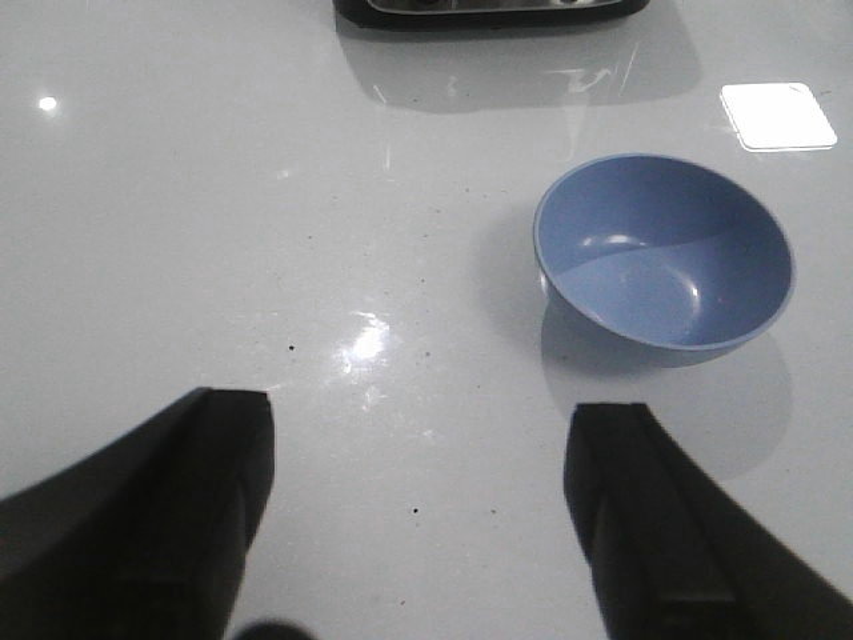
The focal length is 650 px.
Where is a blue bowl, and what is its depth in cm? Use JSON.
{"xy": [656, 247], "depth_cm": 40.7}
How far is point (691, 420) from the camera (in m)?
0.347
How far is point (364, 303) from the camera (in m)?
0.392
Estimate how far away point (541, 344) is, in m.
0.375
